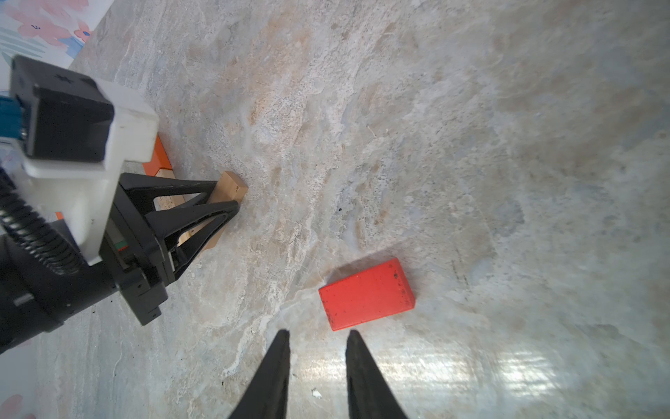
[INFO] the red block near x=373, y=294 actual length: 0.062 m.
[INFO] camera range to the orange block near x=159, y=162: 0.277 m.
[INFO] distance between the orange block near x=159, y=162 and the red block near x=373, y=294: 0.275 m.
